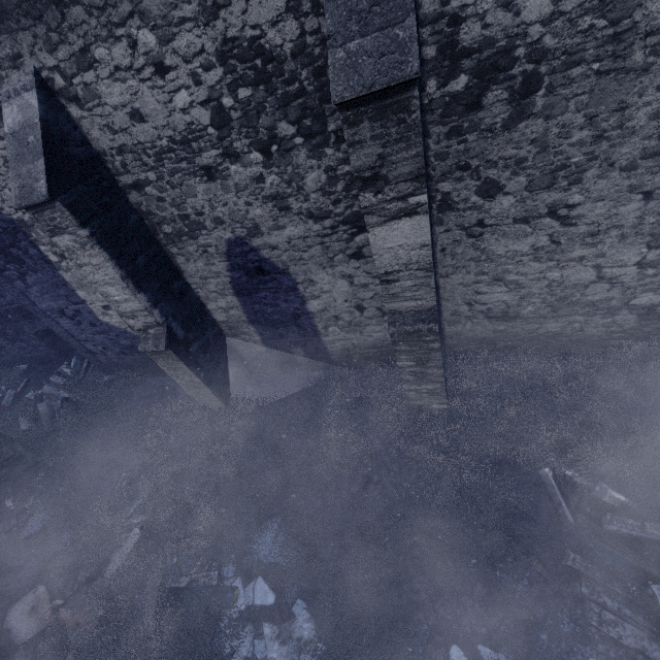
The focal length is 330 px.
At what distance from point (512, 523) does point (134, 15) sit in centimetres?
714

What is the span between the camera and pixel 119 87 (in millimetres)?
3904

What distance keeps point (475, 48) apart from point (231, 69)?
8.15ft

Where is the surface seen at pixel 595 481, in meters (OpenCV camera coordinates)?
(3.35, 1.90, 4.16)

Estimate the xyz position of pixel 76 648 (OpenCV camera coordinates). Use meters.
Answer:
(-3.57, 4.48, 4.65)

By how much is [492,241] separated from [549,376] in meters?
2.58

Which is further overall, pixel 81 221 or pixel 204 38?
pixel 81 221

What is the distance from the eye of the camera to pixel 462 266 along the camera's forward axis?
15.5 ft

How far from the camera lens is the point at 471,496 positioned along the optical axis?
4.32 m

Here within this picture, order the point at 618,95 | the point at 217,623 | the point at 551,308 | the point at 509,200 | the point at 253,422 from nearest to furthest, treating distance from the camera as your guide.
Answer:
the point at 618,95, the point at 509,200, the point at 217,623, the point at 551,308, the point at 253,422

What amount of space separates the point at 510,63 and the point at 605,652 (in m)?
5.84

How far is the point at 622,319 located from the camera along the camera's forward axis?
485cm

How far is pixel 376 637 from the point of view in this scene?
3.59 metres

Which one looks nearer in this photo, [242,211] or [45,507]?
[242,211]

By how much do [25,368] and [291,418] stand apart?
1079 cm

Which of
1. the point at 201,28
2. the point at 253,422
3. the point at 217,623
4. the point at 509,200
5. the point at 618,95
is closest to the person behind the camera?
the point at 618,95

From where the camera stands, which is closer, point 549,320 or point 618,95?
point 618,95

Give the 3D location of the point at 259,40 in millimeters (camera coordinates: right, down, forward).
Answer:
(-717, -2934, 3348)

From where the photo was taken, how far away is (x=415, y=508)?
180 inches

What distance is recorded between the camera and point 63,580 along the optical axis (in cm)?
515

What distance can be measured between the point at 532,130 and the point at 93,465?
915cm

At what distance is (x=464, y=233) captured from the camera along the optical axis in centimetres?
438

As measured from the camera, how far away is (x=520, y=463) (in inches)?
186
